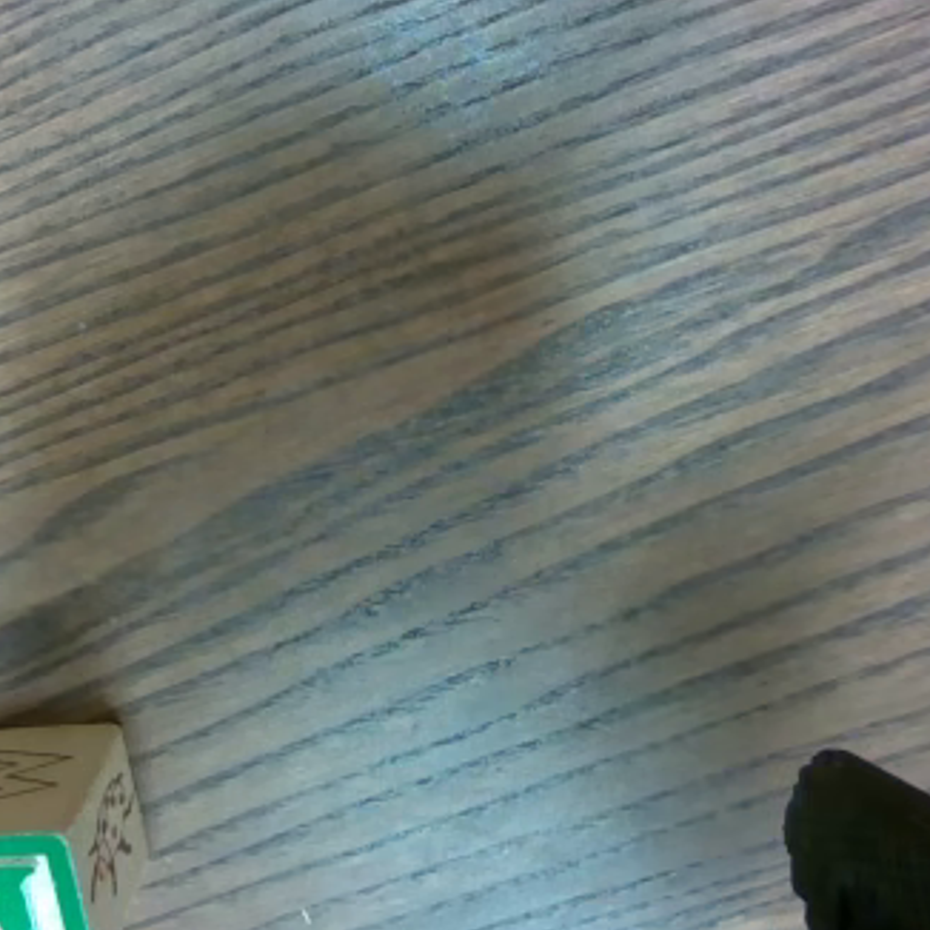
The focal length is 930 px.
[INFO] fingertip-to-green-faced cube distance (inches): 3
